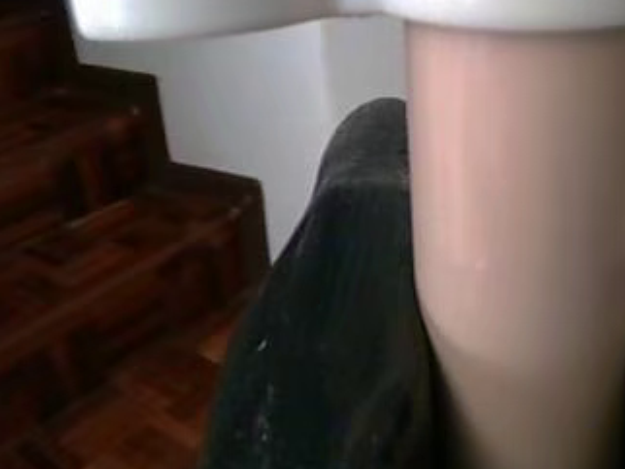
What's the camera depth reading for the spot at x=532, y=252? No need to be exact.
2 inches
What depth would a depth sensor at the camera report for the spot at x=530, y=334? No need to be exact.
2 inches
Please tell me the depth of the spot at x=581, y=43 as seen from the camera. No need to be exact.
2 inches
